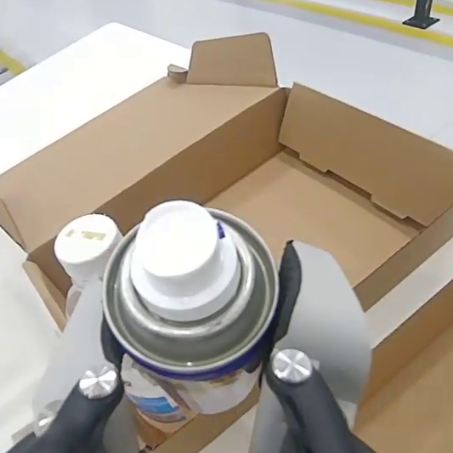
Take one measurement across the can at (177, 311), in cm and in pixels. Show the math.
Actual size ~ 4.2 cm
Edges: (104, 311), (274, 311)
Apparent size = 274 - 104 = 170 px
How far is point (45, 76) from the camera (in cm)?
73.5
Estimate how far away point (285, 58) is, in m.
2.157
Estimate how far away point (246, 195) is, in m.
0.431
